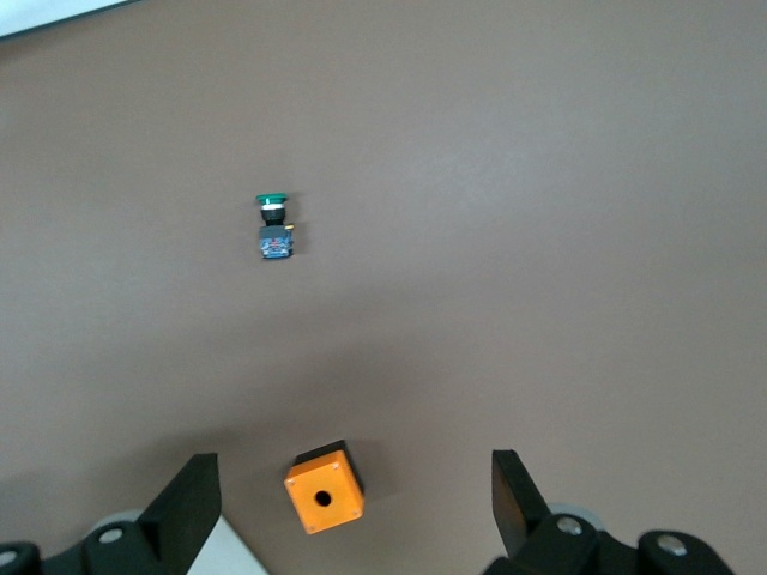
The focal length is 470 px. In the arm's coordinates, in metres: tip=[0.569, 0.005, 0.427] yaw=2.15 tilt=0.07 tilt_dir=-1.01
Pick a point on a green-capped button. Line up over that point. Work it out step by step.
Green-capped button: at (272, 229)
Where the gripper would land: (399, 297)
Error right in the picture ≈ -0.151 m
Error up in the picture ≈ 0.087 m
Picture right, in the arm's axes = (cos(yaw), sin(yaw)) = (cos(2.15), sin(2.15)) = (-0.547, 0.837)
Picture up, in the arm's axes = (-sin(yaw), cos(yaw)) = (-0.837, -0.547)
Move = error right · picture right + error up · picture up = -0.151 · (-0.547, 0.837) + 0.087 · (-0.837, -0.547) = (0.010, -0.174) m
Goal = tip + move = (0.569, 0.005) + (0.010, -0.174) = (0.579, -0.169) m
Length of the move = √(0.010² + (-0.174)²) = 0.174 m
Lined up already (within 0.02 m)? 0.174 ≥ 0.02, so no
